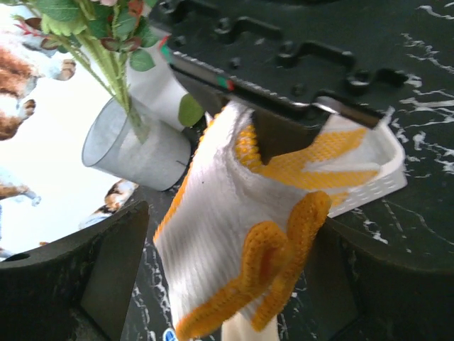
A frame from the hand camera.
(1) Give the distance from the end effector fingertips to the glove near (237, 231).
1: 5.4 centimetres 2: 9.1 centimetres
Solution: 1
